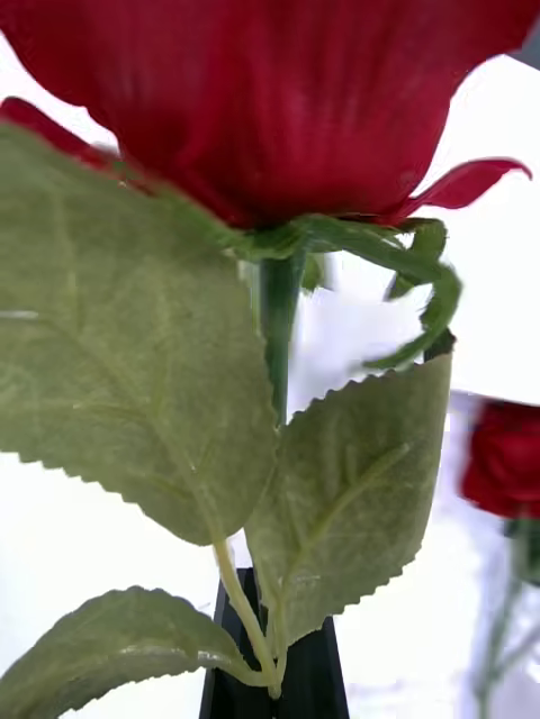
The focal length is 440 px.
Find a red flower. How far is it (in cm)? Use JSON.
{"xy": [503, 467], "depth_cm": 29.9}
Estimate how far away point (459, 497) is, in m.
0.36
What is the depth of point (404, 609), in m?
0.37
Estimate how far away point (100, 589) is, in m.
0.29
